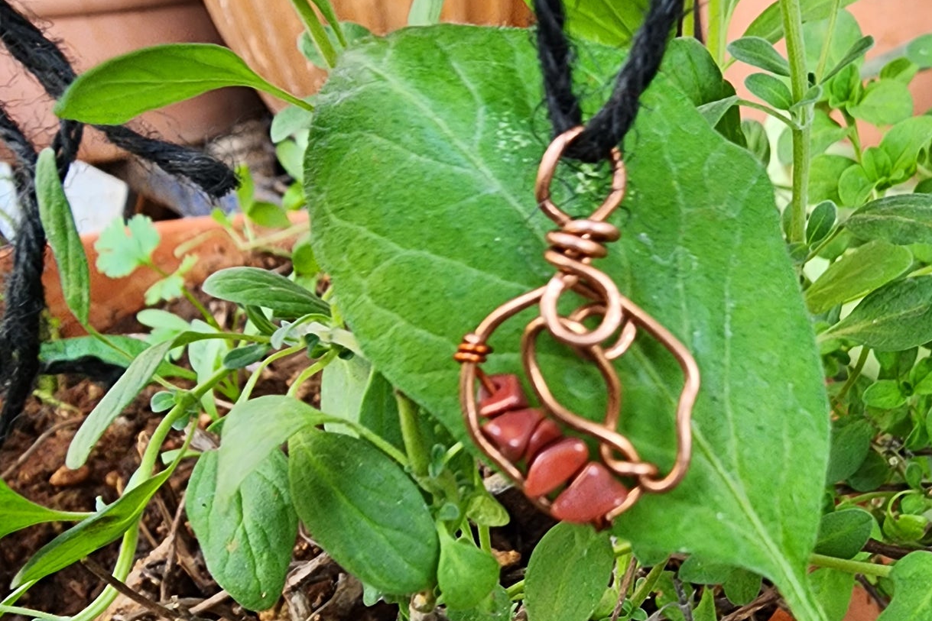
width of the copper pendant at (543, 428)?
2.8 centimetres.

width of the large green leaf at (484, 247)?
4.9 centimetres.

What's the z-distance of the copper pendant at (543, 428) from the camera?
17.5 centimetres.

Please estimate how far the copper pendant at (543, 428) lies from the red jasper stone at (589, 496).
1.0 centimetres.

